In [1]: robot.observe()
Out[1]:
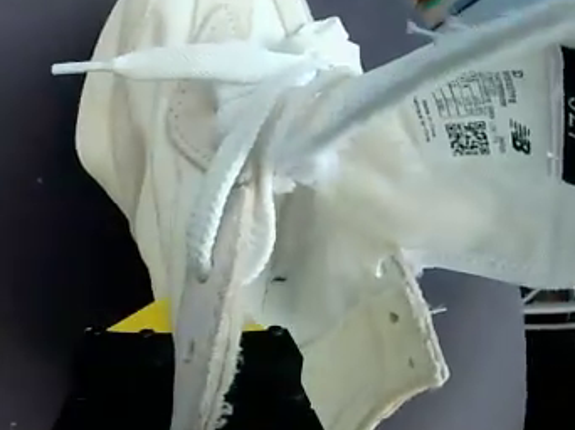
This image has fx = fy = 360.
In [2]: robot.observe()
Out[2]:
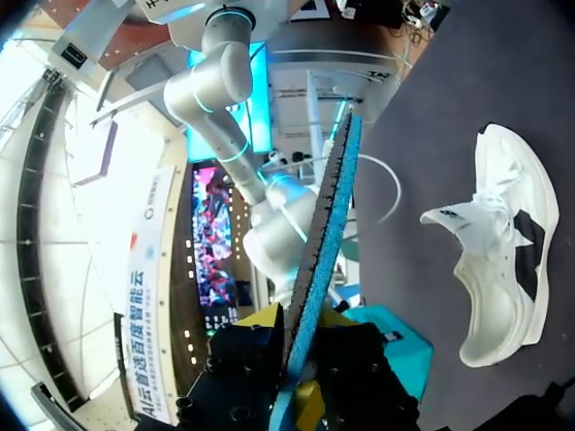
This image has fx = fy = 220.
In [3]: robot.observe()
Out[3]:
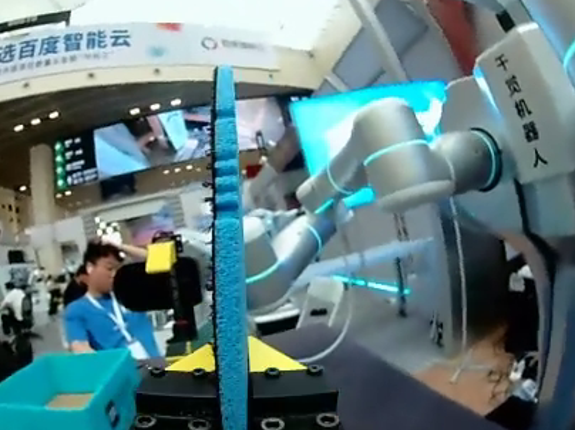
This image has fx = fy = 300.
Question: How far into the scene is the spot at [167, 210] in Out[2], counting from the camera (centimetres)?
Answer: Measured from the camera, the spot at [167, 210] in Out[2] is 482.2 cm away.

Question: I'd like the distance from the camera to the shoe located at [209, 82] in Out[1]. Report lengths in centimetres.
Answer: The shoe located at [209, 82] in Out[1] sits 7.9 cm from the camera.

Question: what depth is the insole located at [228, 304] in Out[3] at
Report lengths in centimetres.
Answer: The depth at the insole located at [228, 304] in Out[3] is 6.9 cm.

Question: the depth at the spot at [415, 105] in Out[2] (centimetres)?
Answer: The picture puts the spot at [415, 105] in Out[2] at a depth of 39.4 cm.

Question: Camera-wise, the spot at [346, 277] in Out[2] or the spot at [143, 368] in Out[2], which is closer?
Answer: From the camera's viewpoint, the closer of the spot at [346, 277] in Out[2] and the spot at [143, 368] in Out[2] is the spot at [346, 277] in Out[2].

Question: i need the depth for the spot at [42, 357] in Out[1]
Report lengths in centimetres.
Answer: The distance from the camera to the spot at [42, 357] in Out[1] is 15.9 cm.

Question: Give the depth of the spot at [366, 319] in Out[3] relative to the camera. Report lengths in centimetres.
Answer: The spot at [366, 319] in Out[3] lies at roughly 313.6 cm from the camera.

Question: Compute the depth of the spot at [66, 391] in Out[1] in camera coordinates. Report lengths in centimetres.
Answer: Measured from the camera, the spot at [66, 391] in Out[1] is 16.4 cm away.

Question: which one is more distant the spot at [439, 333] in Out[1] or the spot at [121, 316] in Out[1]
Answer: Of the spot at [439, 333] in Out[1] and the spot at [121, 316] in Out[1], the camera is farther from the spot at [439, 333] in Out[1].

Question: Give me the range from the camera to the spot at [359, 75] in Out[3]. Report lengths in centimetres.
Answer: The spot at [359, 75] in Out[3] lies at roughly 352.5 cm from the camera.

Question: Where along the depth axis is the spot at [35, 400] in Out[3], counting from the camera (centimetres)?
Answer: The distance between the lens and the spot at [35, 400] in Out[3] is 46.8 cm.

